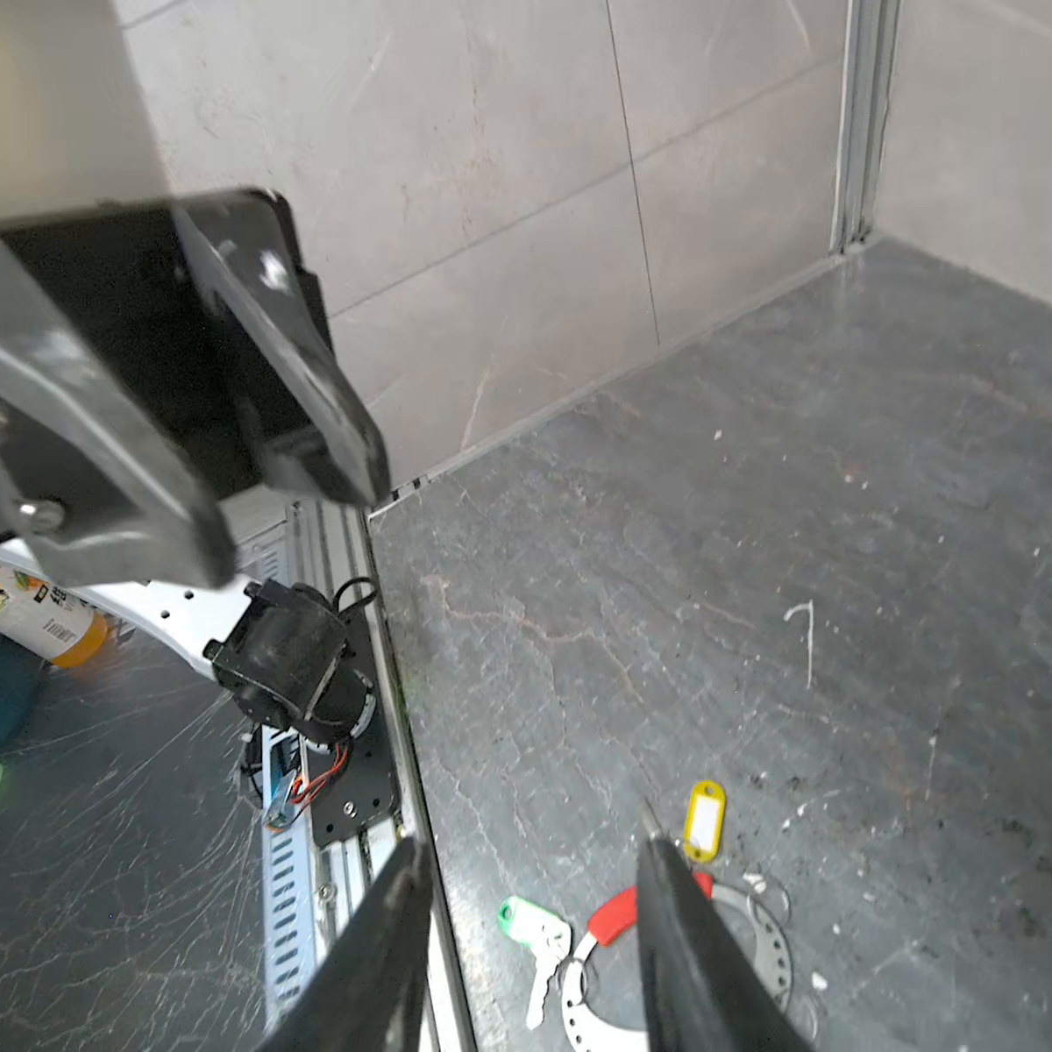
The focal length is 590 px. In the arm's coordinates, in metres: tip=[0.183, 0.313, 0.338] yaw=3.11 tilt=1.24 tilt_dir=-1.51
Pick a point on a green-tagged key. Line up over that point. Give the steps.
Green-tagged key: pixel (529, 918)
Spot straight below the gripper: (685, 1048)
Gap right in the image ≈ -0.090 m
Gap up in the image ≈ 0.064 m
Image right, in the arm's axes = (cos(yaw), sin(yaw)) = (cos(3.11), sin(3.11)) = (-1.000, 0.032)
Image up, in the arm's axes = (-sin(yaw), cos(yaw)) = (-0.032, -1.000)
Move = gap right × image right + gap up × image up = -0.090 × (-1.000, 0.032) + 0.064 × (-0.032, -1.000) = (0.088, -0.067) m
Target = tip + move = (0.183, 0.313) + (0.088, -0.067) = (0.271, 0.246) m
Length of the move = √(0.088² + (-0.067)²) = 0.111 m
Lined up to begin with (within 0.02 m)? 0.111 ≥ 0.02, so no
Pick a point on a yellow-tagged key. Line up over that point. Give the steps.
Yellow-tagged key: pixel (704, 821)
Spot straight below the gripper: (685, 1048)
Gap right in the image ≈ 0.032 m
Gap up in the image ≈ 0.106 m
Image right, in the arm's axes = (cos(yaw), sin(yaw)) = (cos(3.11), sin(3.11)) = (-1.000, 0.032)
Image up, in the arm's axes = (-sin(yaw), cos(yaw)) = (-0.032, -1.000)
Move = gap right × image right + gap up × image up = 0.032 × (-1.000, 0.032) + 0.106 × (-0.032, -1.000) = (-0.035, -0.105) m
Target = tip + move = (0.183, 0.313) + (-0.035, -0.105) = (0.148, 0.208) m
Length of the move = √((-0.035)² + (-0.105)²) = 0.111 m
Lined up to begin with (within 0.02 m)? 0.111 ≥ 0.02, so no
